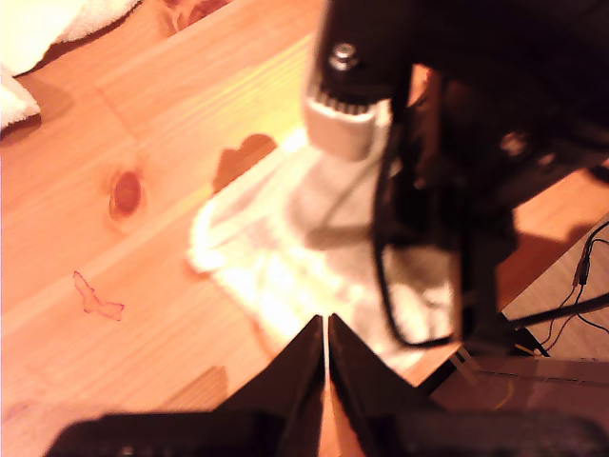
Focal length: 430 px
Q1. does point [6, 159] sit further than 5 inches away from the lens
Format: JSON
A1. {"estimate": true}

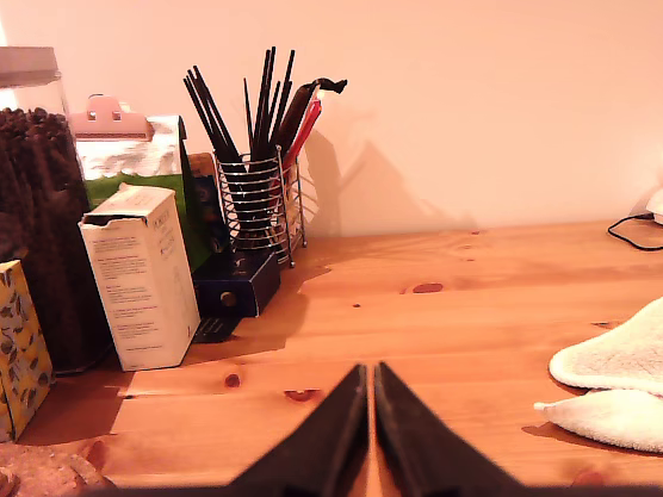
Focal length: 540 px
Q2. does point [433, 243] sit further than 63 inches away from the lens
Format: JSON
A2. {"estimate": false}

